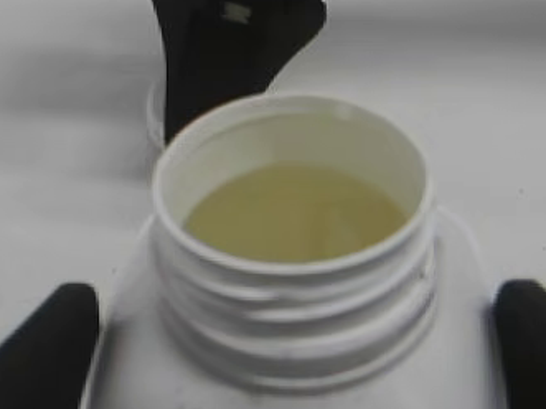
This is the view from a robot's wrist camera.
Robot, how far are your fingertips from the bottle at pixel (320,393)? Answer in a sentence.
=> The separation between the fingertips and the bottle at pixel (320,393) measures 2.8cm.
